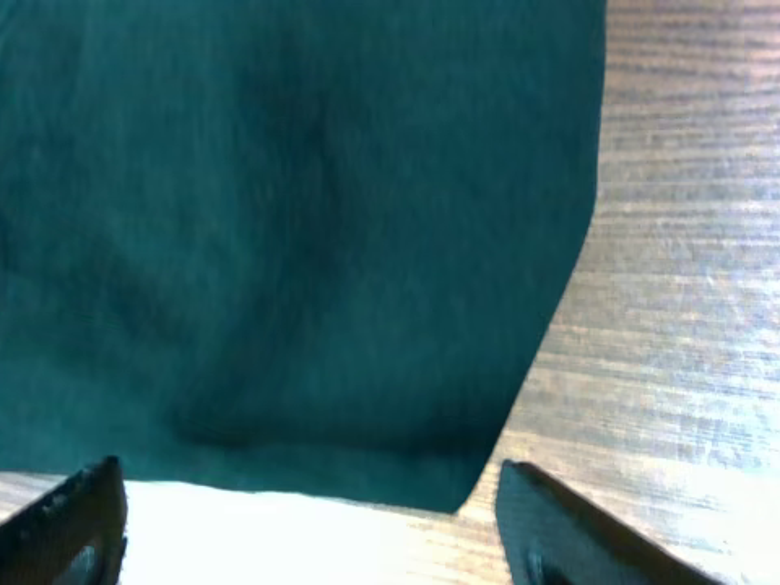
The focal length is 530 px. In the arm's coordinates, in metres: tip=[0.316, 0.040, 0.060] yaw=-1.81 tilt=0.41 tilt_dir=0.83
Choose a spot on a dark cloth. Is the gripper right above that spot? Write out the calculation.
Dark cloth: at (200, 218)
Spot straight below the gripper: (405, 357)
Offset right in the image: about -0.069 m
Offset up in the image: about 0.039 m
Image right, in the arm's axes = (cos(yaw), sin(yaw)) = (cos(-1.81), sin(-1.81)) = (-0.237, -0.972)
Image up, in the arm's axes = (-sin(yaw), cos(yaw)) = (0.972, -0.237)
Move = offset right * image right + offset up * image up = -0.069 * (-0.237, -0.972) + 0.039 * (0.972, -0.237) = (0.054, 0.058) m
Goal = tip + move = (0.316, 0.040) + (0.054, 0.058) = (0.370, 0.098) m
Length of the move = sqrt(0.054^2 + 0.058^2) = 0.079 m
Lined up (within 0.02 m)? 0.079 >= 0.02, so no
